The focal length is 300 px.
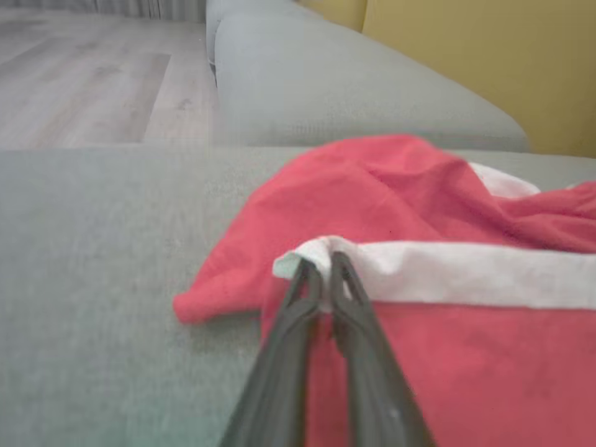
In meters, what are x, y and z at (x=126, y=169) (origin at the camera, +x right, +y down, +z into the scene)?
(-0.116, -0.037, 0.218)

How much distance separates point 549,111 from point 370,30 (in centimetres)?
93.1

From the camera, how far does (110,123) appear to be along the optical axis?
3.648 ft

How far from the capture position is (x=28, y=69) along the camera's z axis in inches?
57.18

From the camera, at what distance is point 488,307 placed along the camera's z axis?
0.429 feet

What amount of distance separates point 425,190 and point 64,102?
1473 mm

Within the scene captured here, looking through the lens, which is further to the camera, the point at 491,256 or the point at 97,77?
the point at 97,77

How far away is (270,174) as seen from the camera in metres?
0.228

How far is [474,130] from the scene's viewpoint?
1.667ft

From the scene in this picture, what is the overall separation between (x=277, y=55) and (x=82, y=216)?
587mm

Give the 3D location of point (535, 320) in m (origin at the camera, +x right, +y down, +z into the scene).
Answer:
(0.109, 0.045, 0.127)

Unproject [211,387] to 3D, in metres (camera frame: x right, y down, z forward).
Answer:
(-0.030, 0.057, 0.104)

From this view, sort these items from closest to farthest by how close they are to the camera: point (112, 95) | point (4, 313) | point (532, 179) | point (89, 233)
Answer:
point (4, 313) → point (89, 233) → point (532, 179) → point (112, 95)

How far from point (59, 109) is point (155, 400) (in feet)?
4.638

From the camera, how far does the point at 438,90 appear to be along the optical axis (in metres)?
0.580

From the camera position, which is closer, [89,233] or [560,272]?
[560,272]

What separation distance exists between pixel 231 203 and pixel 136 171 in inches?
3.04

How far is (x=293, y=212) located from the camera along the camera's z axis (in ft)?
0.458

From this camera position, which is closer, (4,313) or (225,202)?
(4,313)

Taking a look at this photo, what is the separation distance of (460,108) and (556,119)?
22.0 cm

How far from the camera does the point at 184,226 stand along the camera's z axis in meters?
0.169

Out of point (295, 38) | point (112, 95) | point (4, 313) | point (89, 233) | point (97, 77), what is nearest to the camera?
point (4, 313)

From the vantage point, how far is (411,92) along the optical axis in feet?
1.776
